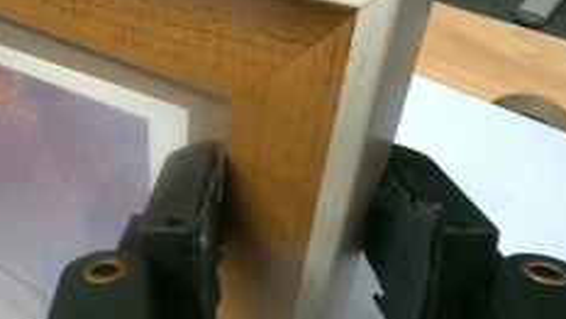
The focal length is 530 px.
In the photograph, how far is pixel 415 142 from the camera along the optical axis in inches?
11.74

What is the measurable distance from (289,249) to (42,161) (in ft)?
0.263

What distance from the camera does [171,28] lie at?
0.086 meters

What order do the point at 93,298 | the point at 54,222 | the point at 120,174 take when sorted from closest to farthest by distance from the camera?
the point at 93,298 → the point at 120,174 → the point at 54,222

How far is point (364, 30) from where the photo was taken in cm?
7.0

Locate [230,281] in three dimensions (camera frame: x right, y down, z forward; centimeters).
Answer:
(-1.0, 2.2, 9.7)

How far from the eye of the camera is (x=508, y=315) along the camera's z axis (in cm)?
6.6

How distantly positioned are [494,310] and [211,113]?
0.173 feet

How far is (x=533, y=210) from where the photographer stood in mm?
265

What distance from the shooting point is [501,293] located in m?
0.069

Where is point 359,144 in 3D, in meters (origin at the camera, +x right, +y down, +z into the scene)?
(0.011, -0.002, 0.078)

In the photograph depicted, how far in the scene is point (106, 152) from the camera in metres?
0.114

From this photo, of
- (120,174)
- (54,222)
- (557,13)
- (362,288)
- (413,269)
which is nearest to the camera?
(413,269)

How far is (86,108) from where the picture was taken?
0.111m

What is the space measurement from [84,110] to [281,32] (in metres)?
0.056

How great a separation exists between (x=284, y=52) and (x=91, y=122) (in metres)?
0.055

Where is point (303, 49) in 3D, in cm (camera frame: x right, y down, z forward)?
(0.3, -1.5, 7.6)

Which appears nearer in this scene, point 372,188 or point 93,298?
point 93,298

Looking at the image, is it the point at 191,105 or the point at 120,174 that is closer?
the point at 191,105

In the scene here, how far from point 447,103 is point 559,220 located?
3.51 inches

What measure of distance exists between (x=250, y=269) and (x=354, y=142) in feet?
0.104

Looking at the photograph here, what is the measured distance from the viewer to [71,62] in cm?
10.7

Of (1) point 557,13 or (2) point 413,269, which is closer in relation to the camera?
(2) point 413,269
